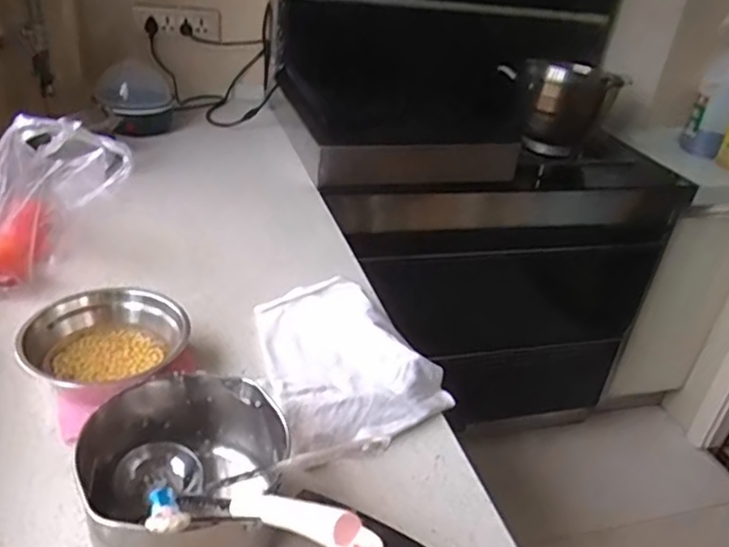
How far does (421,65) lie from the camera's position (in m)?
1.498

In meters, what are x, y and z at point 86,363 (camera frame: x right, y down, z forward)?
(-0.296, 0.096, 0.678)

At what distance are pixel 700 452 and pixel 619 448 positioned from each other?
0.311m

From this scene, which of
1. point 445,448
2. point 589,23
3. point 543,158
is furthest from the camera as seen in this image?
point 589,23

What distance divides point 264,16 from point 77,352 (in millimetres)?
1102

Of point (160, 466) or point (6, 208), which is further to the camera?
point (6, 208)

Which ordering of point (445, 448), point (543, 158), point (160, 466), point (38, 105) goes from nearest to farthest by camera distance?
point (160, 466)
point (445, 448)
point (38, 105)
point (543, 158)

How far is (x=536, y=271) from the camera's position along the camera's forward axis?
5.358ft

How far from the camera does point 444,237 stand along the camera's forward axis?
4.857ft

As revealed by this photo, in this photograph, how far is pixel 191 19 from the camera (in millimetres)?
1500

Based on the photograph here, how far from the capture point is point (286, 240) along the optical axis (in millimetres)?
1052

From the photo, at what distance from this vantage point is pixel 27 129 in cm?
66.9

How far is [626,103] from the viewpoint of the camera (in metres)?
1.692

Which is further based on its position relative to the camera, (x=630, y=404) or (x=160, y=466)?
(x=630, y=404)

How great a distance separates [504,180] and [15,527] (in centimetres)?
107.4

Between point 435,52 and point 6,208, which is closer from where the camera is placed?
point 6,208

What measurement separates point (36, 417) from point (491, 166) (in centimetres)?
97.3

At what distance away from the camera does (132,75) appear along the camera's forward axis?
130.3 cm

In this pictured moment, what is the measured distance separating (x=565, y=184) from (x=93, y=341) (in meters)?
1.112

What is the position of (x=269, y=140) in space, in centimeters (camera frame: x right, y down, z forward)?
(-21.0, -29.2, 139.3)

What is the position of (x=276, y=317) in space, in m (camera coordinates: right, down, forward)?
(-0.110, 0.055, 0.791)

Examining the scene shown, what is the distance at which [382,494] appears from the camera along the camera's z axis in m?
0.586

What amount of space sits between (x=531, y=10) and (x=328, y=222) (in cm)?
119.9
